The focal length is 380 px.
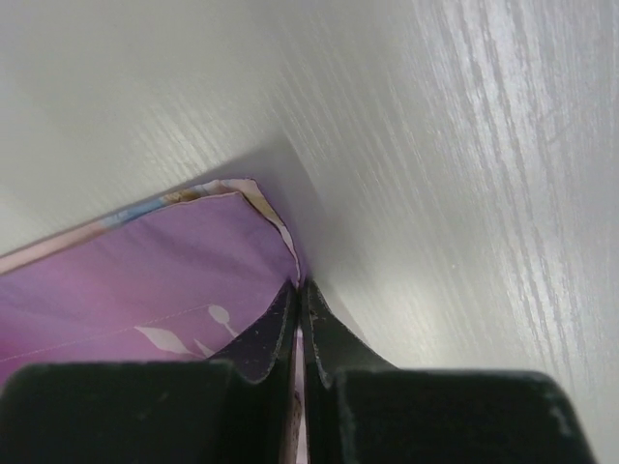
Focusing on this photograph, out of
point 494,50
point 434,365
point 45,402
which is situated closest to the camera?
point 45,402

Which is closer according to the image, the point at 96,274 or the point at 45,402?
the point at 45,402

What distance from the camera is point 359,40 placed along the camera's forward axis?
91mm

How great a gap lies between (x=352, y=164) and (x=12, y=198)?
124 millimetres

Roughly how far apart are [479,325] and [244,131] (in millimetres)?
113

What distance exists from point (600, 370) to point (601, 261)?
2.49 inches

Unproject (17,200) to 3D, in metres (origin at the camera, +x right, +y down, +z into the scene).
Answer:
(-0.106, -0.013, 0.137)

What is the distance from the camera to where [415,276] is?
0.135 meters

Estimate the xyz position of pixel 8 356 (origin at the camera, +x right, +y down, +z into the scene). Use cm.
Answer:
(-14.3, 5.7, 17.8)

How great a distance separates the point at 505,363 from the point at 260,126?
13.9 cm

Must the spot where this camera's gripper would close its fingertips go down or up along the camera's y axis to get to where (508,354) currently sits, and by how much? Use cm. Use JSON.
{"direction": "down", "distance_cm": 2.9}

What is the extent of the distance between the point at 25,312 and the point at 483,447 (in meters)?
0.188

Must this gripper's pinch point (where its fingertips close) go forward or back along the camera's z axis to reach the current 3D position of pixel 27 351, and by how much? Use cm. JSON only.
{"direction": "forward", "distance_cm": 2.5}

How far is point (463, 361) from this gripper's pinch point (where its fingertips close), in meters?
0.079

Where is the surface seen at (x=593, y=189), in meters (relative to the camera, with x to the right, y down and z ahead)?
(0.081, -0.013, 0.106)

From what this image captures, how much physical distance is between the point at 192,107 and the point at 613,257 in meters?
0.138

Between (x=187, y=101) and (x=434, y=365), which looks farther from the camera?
(x=434, y=365)

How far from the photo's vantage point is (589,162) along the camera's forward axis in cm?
10.2

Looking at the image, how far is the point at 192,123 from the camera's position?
0.110 m

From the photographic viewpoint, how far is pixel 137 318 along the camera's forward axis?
0.507 ft

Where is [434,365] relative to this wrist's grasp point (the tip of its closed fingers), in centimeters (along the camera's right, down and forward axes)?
(5.9, 3.7, 1.7)

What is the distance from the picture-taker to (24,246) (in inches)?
5.74

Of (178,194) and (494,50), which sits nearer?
(494,50)

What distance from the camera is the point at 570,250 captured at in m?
0.120

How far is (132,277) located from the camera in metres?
0.142

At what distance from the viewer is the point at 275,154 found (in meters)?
0.112

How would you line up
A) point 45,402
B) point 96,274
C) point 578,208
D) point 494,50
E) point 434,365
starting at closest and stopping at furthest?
point 45,402 → point 494,50 → point 578,208 → point 96,274 → point 434,365
